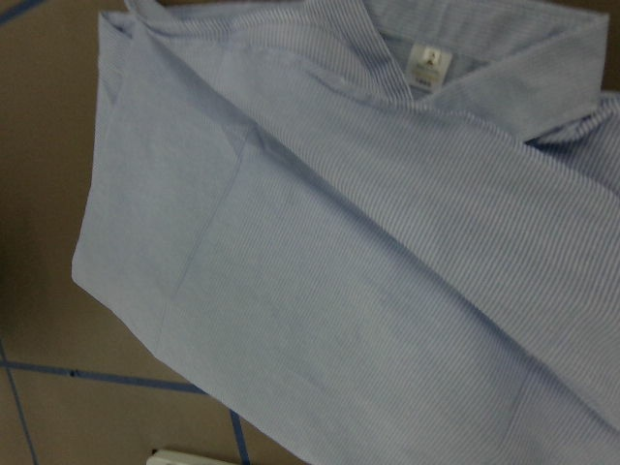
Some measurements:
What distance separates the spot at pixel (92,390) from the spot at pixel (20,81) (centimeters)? 35.4 cm
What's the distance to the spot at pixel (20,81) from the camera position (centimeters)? 46.3 cm
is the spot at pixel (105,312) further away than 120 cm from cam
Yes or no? no
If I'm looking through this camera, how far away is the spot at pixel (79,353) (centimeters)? 52.6 cm
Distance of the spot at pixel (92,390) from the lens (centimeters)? 53.0 cm
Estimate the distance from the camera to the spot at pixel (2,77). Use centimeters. 47.5 cm
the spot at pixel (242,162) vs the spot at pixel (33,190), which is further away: the spot at pixel (33,190)
